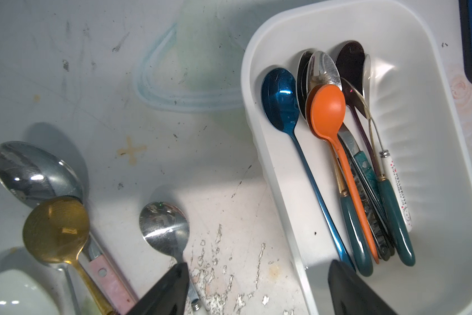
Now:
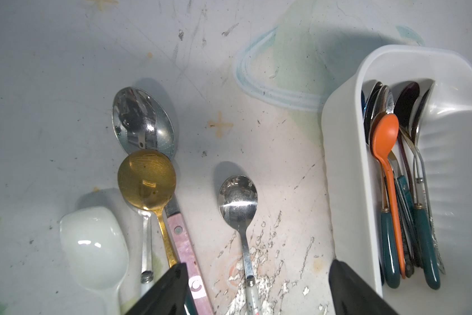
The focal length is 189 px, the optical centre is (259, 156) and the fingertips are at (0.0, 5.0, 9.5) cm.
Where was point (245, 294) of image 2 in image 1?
out of view
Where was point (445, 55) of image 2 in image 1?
[367, 2]
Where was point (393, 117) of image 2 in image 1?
[332, 88]
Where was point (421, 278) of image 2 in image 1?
[397, 258]
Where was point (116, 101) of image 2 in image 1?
out of view
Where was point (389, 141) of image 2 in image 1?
[335, 117]
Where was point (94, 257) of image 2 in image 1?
out of view
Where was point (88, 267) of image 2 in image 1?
out of view
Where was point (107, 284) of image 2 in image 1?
out of view
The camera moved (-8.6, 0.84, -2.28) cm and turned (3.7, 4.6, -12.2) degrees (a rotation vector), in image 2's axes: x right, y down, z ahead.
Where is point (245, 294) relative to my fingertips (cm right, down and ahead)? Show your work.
Same point in image 1: out of view, so can't triangulate
Depth by eye ~ 18.1 cm
Right of the camera ~ -1.3 cm
Down from the camera ~ 12.3 cm
From the fingertips = (right, down, depth) - fingertips = (-1.3, 12.3, 18.1) - (0.0, 5.0, 9.5) = (-1.3, 7.3, 8.6) cm
Would closing now pinch that exact spot? no
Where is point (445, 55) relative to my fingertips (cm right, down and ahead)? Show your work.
Same point in image 1: (367, 2)
Lens distortion: small
With the camera's turn undone = (367, 2) rotated by (-3.7, -4.6, 12.2) degrees = (369, 49)
Disparity in x = 369 - 445 = -76 px
Pixels from centre = 369 - 259 = 110 px
Depth = (focal length * move right - pixels from centre * move ahead) / disparity = (189 * (-8.6) - 110 * (-2.28)) / (-76) = (-1625.4 - (-250.8)) / (-76) = -1374.6 / (-76) = 18.1 cm
Right of the camera ~ 17.8 cm
Down from the camera ~ -9.1 cm
From the fingertips = (right, down, depth) - fingertips = (17.8, -9.1, 18.1) - (0.0, 5.0, 9.5) = (17.8, -14.1, 8.6) cm
Would closing now pinch that exact spot? no
